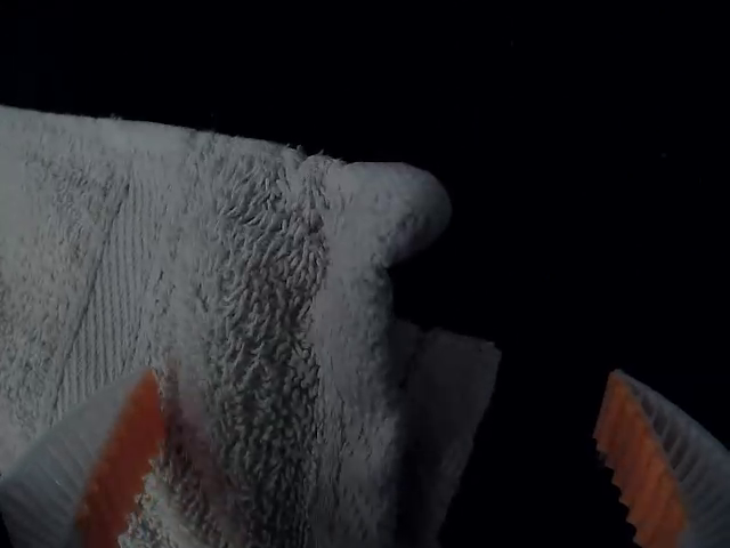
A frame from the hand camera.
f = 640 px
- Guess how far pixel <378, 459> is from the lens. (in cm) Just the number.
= 11.5
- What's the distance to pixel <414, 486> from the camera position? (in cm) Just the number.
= 11.9
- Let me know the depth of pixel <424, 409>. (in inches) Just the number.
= 4.7
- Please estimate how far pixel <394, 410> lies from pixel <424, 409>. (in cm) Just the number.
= 0.7
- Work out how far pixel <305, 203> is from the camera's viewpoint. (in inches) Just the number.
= 5.0
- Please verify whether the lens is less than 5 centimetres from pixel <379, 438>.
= No
